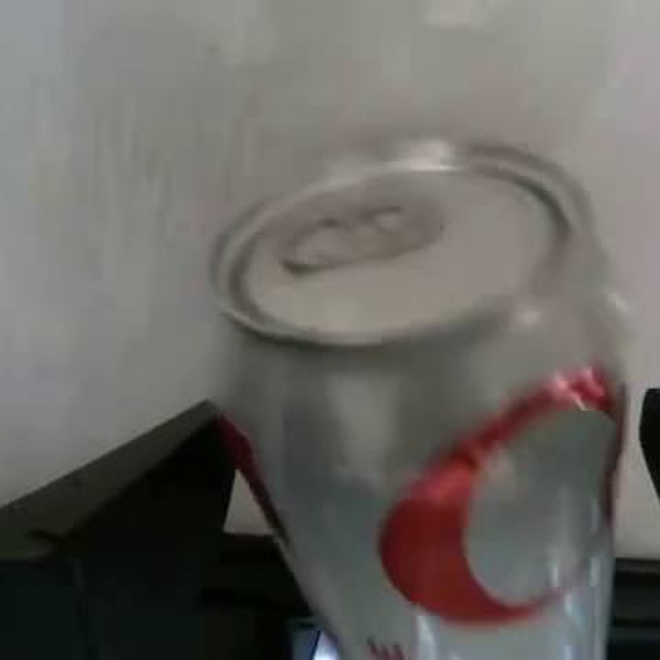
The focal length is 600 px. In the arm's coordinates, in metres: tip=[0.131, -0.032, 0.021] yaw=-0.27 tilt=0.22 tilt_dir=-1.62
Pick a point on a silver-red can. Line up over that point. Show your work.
Silver-red can: pixel (400, 497)
Going straight down, the gripper lands at: (419, 320)
Error right in the picture: about -0.009 m
Error up in the picture: about 0.003 m
Picture right, in the arm's axes = (cos(yaw), sin(yaw)) = (cos(-0.27), sin(-0.27)) = (0.964, -0.267)
Picture up, in the arm's axes = (-sin(yaw), cos(yaw)) = (0.267, 0.964)
Move = error right * picture right + error up * picture up = -0.009 * (0.964, -0.267) + 0.003 * (0.267, 0.964) = (-0.008, 0.005) m
Goal = tip + move = (0.131, -0.032) + (-0.008, 0.005) = (0.123, -0.027) m
Distance to move = sqrt((-0.008)^2 + 0.005^2) = 0.009 m
Lined up already (within 0.02 m)? 0.009 < 0.02, so yes
